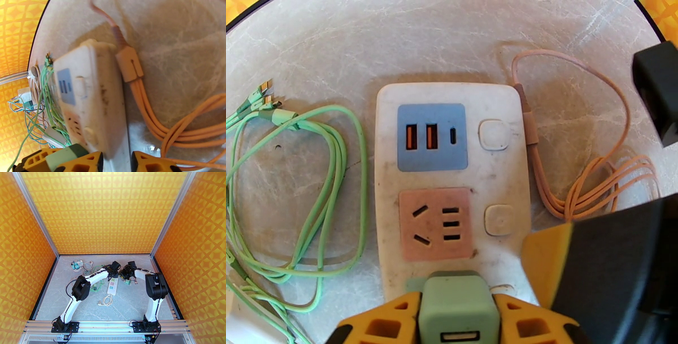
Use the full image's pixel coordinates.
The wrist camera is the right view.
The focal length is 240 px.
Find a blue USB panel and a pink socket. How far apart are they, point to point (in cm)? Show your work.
Blue USB panel: pixel (432, 137), depth ≈ 11.1 cm
Pink socket: pixel (436, 224), depth ≈ 10.8 cm
Gap across the image ≈ 4.0 cm
Depth gap = 11.1 - 10.8 = 0.3 cm
Distance = sqrt(gap across the image^2 + depth gap^2) = sqrt(4.0^2 + 0.3^2) = 4.0 cm
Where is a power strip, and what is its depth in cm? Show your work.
Pixel: (503, 181)
Opposite edges: (375, 196), (529, 189)
Apparent size = sqrt((529 - 375)^2 + (196 - 189)^2) = 154 px
Actual size ≈ 7.6 cm
Distance = focal length * actual size / apparent size = 240 * 7.6 / 154 = 11.8 cm
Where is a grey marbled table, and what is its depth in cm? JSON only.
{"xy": [395, 40], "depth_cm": 14.7}
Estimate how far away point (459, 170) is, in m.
0.112
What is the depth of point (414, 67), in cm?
14.7
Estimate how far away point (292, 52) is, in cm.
13.5
